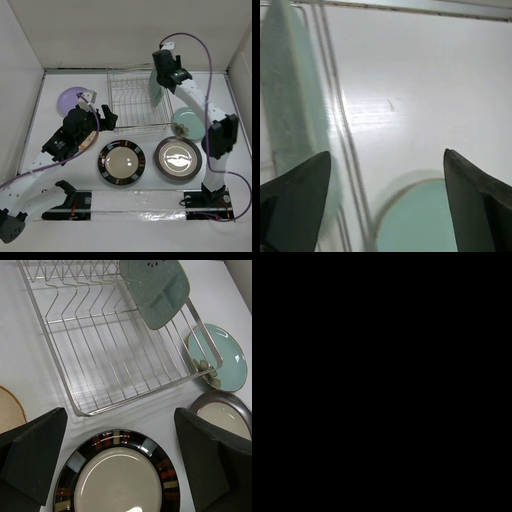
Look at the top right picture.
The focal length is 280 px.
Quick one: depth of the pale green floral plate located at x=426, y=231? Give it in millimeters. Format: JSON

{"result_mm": 392}

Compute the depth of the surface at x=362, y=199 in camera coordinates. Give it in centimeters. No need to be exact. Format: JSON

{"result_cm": 37}

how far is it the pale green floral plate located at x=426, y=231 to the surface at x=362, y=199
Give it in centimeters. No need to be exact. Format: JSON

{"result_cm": 11}

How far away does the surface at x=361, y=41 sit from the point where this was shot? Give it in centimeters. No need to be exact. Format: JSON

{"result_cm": 40}

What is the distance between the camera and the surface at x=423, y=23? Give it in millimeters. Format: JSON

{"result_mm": 451}

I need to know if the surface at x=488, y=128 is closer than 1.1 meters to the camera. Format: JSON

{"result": true}

